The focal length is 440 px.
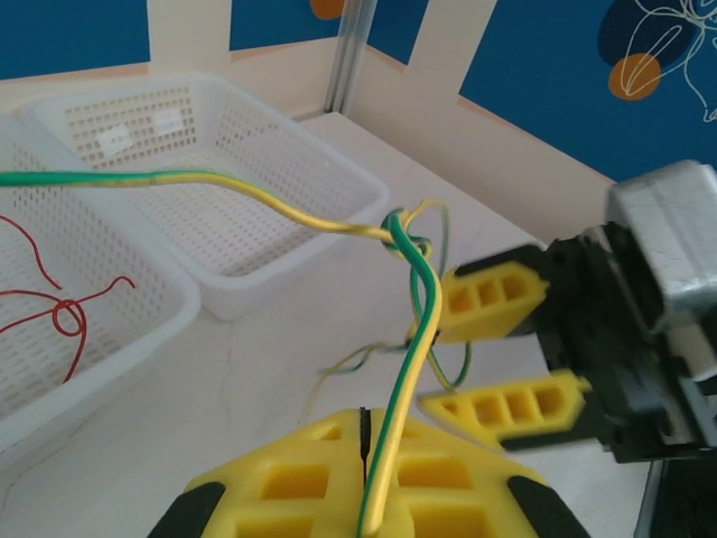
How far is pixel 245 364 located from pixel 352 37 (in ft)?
2.133

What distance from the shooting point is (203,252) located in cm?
51.1

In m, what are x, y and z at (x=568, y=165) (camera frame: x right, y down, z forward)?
(0.332, -0.163, 0.694)

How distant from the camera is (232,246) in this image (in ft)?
1.743

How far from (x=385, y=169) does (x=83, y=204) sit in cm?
48.3

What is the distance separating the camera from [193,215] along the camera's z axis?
0.549 m

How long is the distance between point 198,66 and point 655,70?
620 millimetres

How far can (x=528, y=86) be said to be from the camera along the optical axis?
2.235 ft

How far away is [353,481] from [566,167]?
741 millimetres

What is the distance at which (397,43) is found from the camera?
0.783 metres

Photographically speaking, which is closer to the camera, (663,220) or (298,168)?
(663,220)

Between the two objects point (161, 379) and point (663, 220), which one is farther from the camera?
point (161, 379)

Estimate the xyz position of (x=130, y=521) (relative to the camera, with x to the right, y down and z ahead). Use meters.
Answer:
(-0.167, 0.185, 0.318)

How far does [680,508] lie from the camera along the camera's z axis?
429 millimetres

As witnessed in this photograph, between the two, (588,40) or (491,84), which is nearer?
(588,40)

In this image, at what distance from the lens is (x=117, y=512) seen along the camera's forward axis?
1.049 ft

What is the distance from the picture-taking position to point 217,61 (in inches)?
24.94
